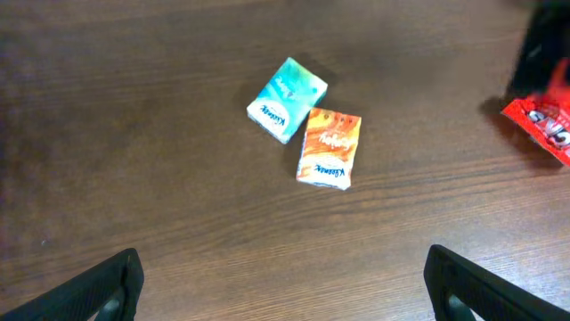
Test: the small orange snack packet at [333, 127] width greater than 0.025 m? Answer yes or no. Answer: yes
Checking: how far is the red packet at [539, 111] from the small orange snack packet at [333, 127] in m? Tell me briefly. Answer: They're about 0.233 m apart.
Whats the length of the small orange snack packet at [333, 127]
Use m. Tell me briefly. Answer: Somewhere around 0.075 m.
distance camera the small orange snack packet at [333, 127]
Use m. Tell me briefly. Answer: Roughly 0.292 m from the viewpoint.
